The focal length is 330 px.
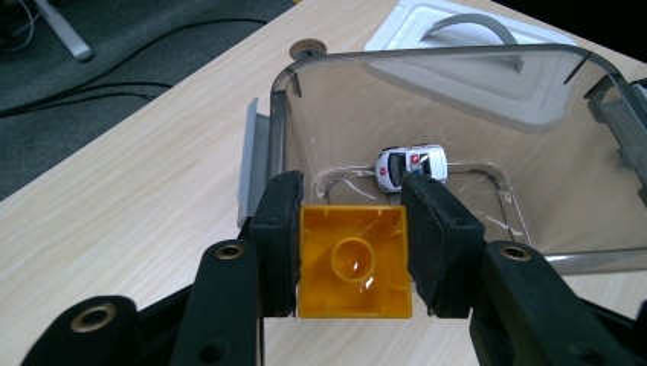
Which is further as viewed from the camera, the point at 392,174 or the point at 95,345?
the point at 392,174

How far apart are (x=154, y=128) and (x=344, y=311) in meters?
0.367

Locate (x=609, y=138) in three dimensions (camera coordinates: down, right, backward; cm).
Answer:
(-3.2, 20.0, -23.0)

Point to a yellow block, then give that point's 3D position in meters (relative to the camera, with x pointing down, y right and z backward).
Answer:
[353,261], at (0.022, 0.008, -0.093)

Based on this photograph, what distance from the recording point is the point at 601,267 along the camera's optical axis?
16.0cm

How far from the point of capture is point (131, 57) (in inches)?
54.88

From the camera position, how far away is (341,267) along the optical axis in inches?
3.62

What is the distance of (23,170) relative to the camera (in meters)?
1.127

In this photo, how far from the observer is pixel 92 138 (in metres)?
1.187

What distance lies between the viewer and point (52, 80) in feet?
4.397

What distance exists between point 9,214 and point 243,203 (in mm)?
312

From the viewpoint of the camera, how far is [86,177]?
353 millimetres

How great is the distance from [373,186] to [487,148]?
0.125 meters

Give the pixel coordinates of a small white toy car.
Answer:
(411, 165)

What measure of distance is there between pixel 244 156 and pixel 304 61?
3.40 inches

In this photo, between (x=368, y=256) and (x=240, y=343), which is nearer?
(x=240, y=343)

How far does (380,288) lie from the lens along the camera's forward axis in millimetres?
91

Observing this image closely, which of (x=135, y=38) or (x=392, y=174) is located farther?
(x=135, y=38)

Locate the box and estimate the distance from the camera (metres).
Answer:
(458, 144), 0.335 metres

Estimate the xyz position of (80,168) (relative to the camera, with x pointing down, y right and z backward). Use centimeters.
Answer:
(-1.6, -26.5, -35.8)
